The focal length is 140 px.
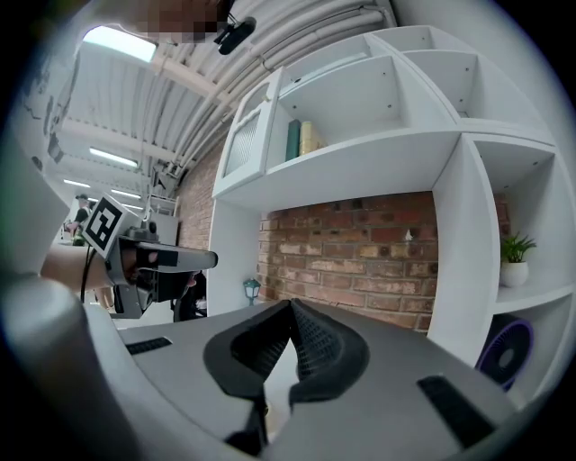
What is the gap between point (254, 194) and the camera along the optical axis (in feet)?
1.552

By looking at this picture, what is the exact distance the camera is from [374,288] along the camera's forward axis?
41.7 cm

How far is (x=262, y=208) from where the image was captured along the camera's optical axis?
2.075ft

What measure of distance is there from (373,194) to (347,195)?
8.2 cm

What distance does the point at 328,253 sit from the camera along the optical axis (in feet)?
1.781

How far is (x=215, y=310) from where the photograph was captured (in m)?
0.485

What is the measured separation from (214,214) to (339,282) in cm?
57.0

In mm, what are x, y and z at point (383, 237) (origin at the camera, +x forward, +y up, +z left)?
(427, -22, -334)

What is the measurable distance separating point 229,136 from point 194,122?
1.848 meters

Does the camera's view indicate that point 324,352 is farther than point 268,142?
No

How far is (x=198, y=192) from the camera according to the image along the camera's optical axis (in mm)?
1747

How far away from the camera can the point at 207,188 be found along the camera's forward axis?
1.503 meters

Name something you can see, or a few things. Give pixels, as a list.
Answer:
- fan (504, 355)
- potted plant (513, 260)

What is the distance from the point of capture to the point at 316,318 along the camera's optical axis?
74 millimetres

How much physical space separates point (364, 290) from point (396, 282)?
11.8 cm

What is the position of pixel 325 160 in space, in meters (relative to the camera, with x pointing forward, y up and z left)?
(0.263, 0.148, -0.075)

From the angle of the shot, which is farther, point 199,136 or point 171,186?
point 171,186

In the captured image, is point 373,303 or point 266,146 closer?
point 266,146
